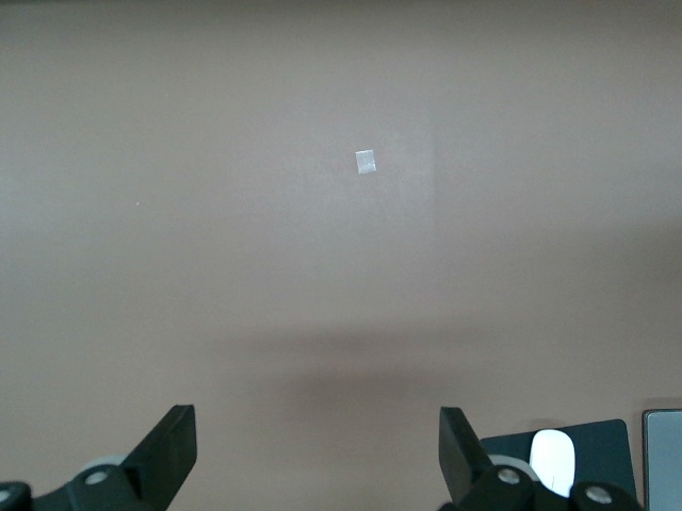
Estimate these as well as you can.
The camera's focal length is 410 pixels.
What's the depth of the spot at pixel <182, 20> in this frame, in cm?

56.4 centimeters

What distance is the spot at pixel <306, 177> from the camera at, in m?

0.569 meters

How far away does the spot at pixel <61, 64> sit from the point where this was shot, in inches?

22.7 inches

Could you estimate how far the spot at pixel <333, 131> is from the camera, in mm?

564 millimeters

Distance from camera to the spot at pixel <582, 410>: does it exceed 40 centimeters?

yes

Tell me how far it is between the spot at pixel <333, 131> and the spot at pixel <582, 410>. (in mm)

518 millimeters

